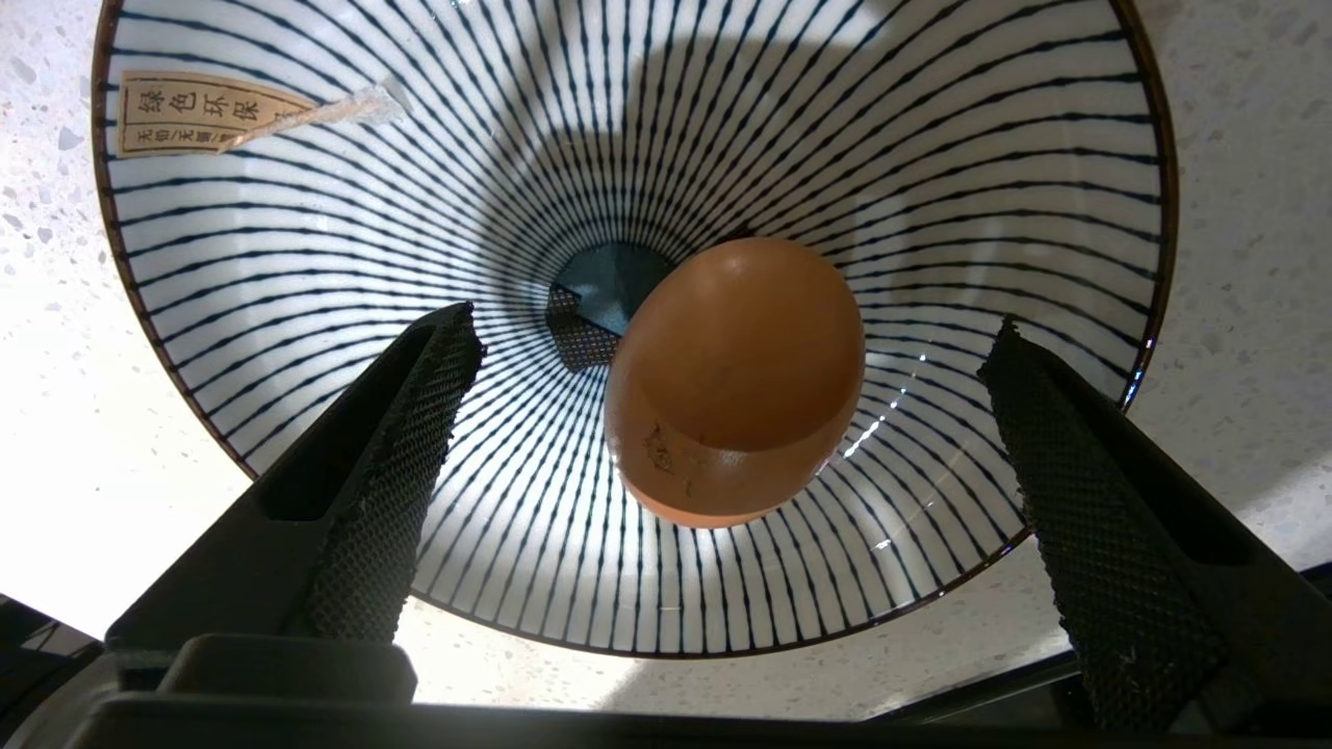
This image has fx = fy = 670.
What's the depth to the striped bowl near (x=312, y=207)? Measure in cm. Looks like 13.3 cm.
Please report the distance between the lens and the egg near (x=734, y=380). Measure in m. I'd say 0.103 m.
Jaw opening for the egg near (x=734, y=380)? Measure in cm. Approximately 4.1 cm.
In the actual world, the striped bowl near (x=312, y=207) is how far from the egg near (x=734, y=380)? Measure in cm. Roughly 9.3 cm in a straight line.
